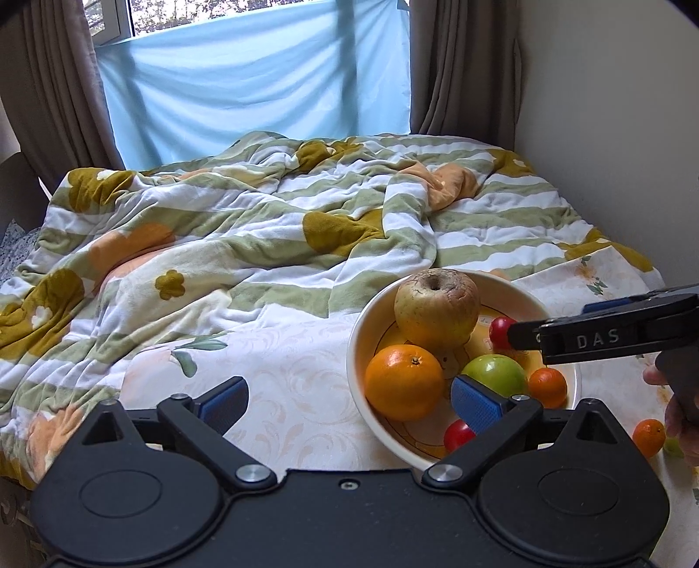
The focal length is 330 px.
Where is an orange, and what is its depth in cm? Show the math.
Position in the image: (404, 383)
Opposite edges: (364, 377), (442, 388)
Size in pixels = sqrt((442 - 364)**2 + (388 - 377)**2) = 79 px
Actual size ~ 5.5 cm
Depth = focal length * actual size / size in pixels = 330 * 5.5 / 79 = 23.0 cm
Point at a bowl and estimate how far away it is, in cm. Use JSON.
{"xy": [416, 442], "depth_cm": 21.6}
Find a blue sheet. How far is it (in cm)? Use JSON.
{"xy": [319, 67], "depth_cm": 106.1}
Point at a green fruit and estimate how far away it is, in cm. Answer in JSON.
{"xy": [501, 373], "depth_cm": 20.3}
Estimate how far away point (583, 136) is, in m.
0.748
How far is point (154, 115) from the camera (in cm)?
102.9
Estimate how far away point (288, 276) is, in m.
0.626
